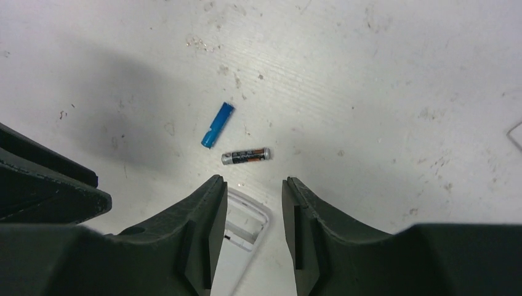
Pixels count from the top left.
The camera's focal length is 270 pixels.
Left or right of the claw is the dark battery at x=234, y=157? -> left
Tell me the distance from the viewpoint to the dark battery at x=234, y=157. Report lengths in centimeters. -> 23
How far ahead along the tool axis is the blue battery at x=227, y=108 from the TCP? Report lengths in centimeters. -> 9
Figure out whether the blue battery at x=227, y=108 lies left or right of the hand. -> left
